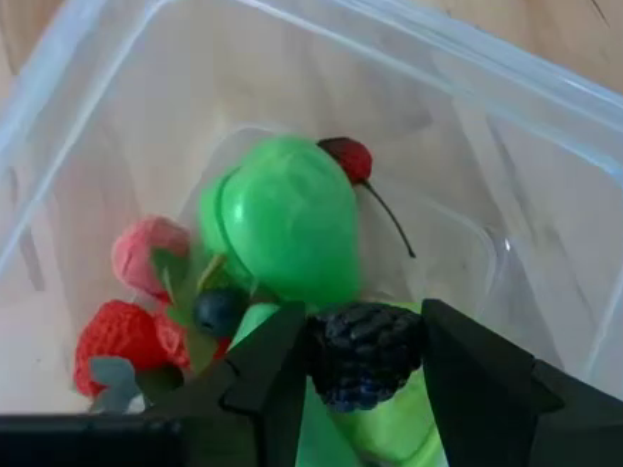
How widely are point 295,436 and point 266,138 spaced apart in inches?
4.85

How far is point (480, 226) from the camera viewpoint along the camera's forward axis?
0.569 feet

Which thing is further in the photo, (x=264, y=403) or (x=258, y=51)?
(x=258, y=51)

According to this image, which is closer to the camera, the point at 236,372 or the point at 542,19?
the point at 236,372

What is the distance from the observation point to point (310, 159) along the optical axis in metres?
0.15

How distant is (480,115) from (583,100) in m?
0.04

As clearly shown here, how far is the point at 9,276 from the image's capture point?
0.18 m

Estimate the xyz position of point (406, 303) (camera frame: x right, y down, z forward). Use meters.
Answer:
(0.035, 0.025, 0.165)

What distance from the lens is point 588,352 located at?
16.5 cm

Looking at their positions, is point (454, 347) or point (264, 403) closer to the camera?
point (264, 403)

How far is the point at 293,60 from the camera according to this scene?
18.7cm

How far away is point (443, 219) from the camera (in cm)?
17.4

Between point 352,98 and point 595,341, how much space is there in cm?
13.1

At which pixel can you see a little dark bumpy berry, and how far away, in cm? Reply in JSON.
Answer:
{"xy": [365, 356], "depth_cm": 9.3}

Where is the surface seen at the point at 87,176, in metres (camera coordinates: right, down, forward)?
(-0.089, -0.022, 0.185)

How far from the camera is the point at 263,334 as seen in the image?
84 mm

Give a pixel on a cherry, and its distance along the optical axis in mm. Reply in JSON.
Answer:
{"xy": [351, 159], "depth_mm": 165}

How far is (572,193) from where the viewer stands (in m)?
0.17

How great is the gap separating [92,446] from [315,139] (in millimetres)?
157
